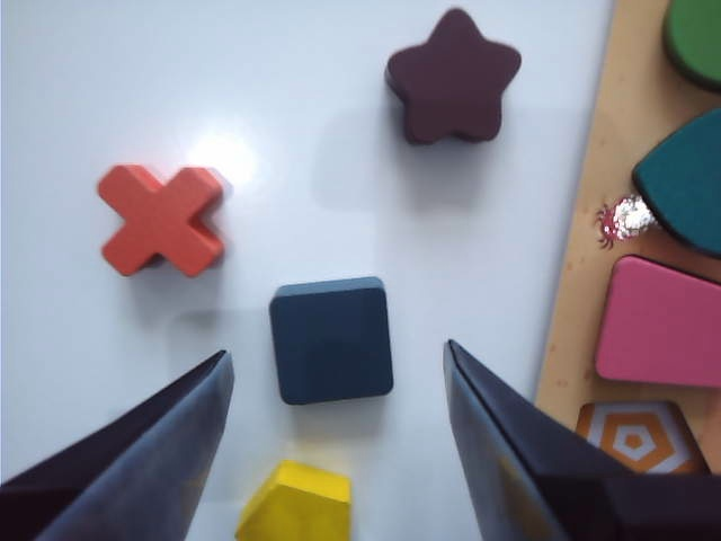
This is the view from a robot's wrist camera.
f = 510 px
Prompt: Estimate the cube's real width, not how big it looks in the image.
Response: 3.1 cm

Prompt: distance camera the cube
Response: 13.4 cm

